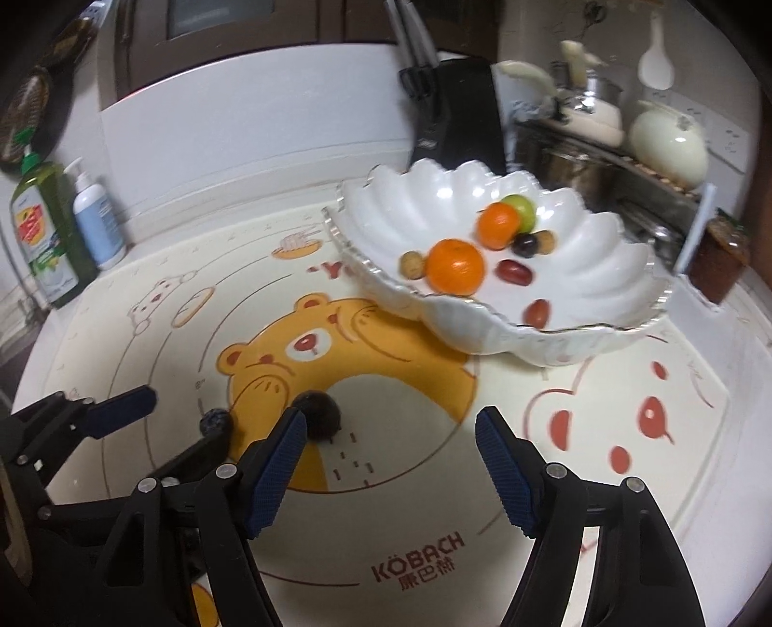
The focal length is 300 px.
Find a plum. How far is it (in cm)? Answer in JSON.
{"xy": [320, 415], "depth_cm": 14.2}
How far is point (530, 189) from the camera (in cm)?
29.4
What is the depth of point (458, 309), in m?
0.12
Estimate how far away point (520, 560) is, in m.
0.10
